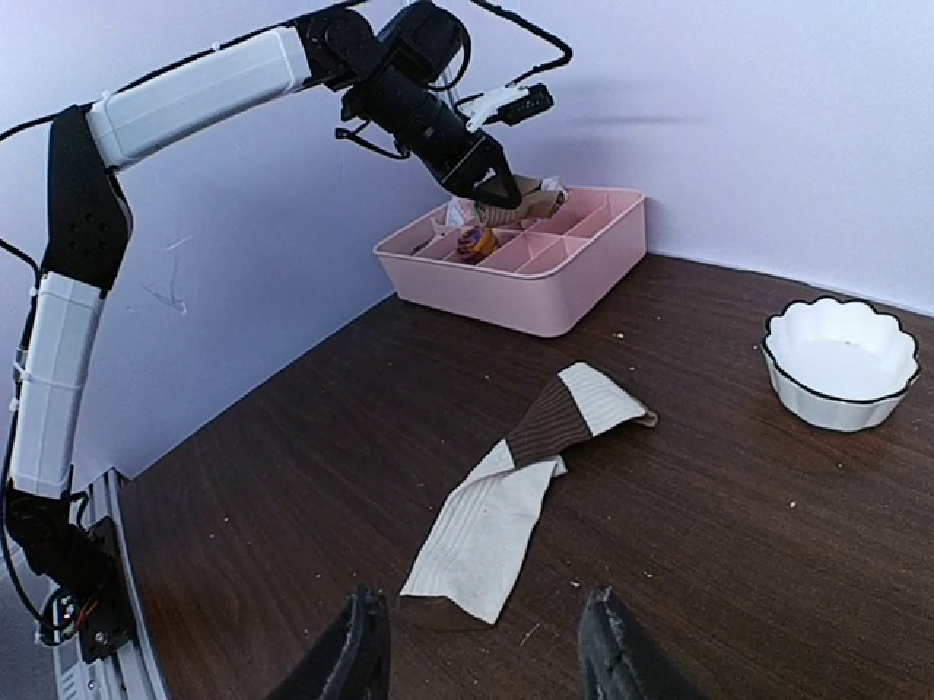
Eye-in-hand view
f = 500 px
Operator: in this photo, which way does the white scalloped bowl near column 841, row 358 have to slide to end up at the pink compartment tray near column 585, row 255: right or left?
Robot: Left.
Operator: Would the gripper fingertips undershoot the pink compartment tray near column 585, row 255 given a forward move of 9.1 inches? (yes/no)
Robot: Yes.
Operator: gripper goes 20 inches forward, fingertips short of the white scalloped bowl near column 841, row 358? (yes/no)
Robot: No.
